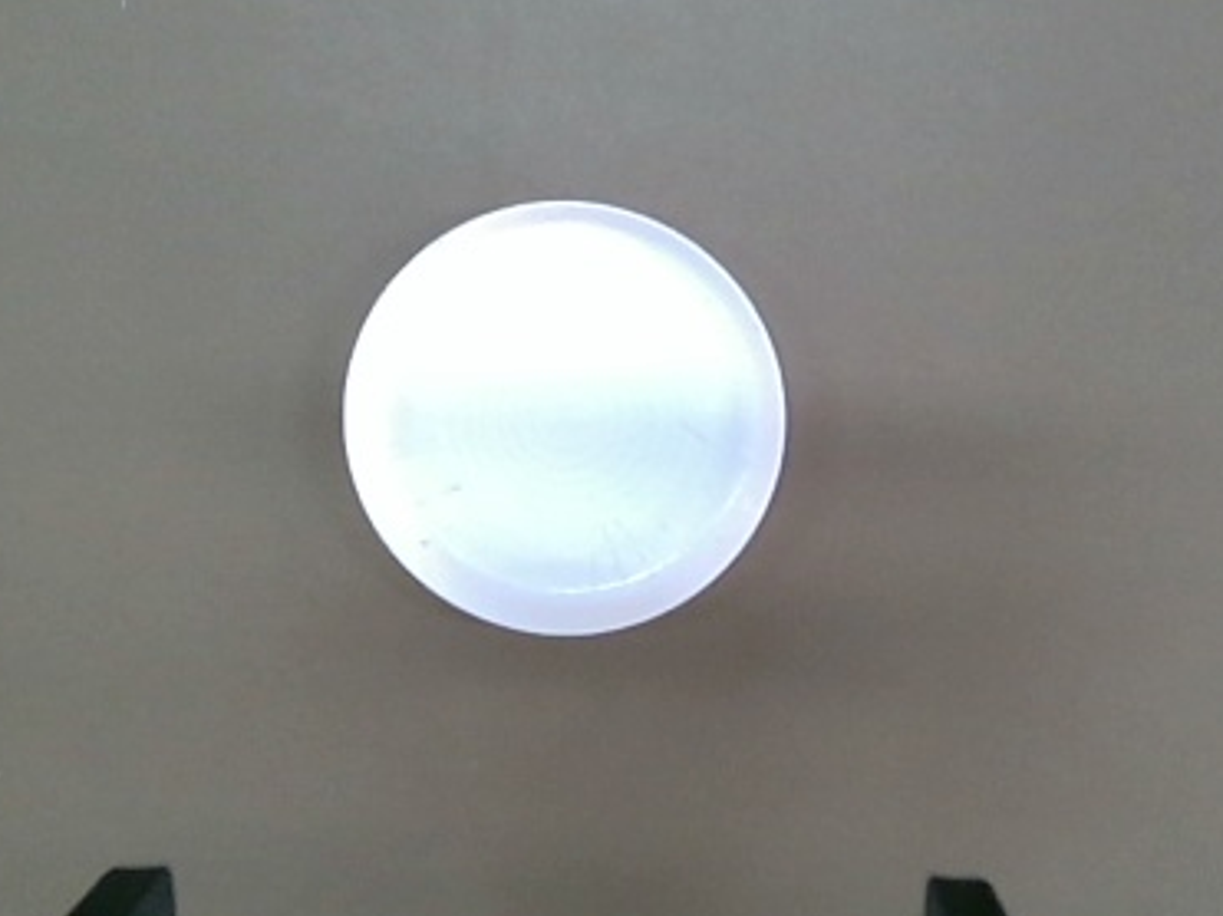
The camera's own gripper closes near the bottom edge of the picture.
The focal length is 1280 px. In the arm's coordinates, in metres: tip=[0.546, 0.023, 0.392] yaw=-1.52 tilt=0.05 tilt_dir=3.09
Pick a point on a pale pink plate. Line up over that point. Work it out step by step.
Pale pink plate: at (568, 416)
Spot straight below the gripper: (614, 430)
Error right in the picture: about -0.020 m
Error up in the picture: about 0.006 m
Picture right, in the arm's axes = (cos(yaw), sin(yaw)) = (cos(-1.52), sin(-1.52)) = (0.051, -0.999)
Picture up, in the arm's axes = (-sin(yaw), cos(yaw)) = (0.999, 0.051)
Move = error right * picture right + error up * picture up = -0.020 * (0.051, -0.999) + 0.006 * (0.999, 0.051) = (0.005, 0.020) m
Goal = tip + move = (0.546, 0.023) + (0.005, 0.020) = (0.551, 0.043) m
Distance to move = sqrt(0.005^2 + 0.020^2) = 0.021 m
Lined up before moving (within 0.02 m)? 0.021 >= 0.02, so no
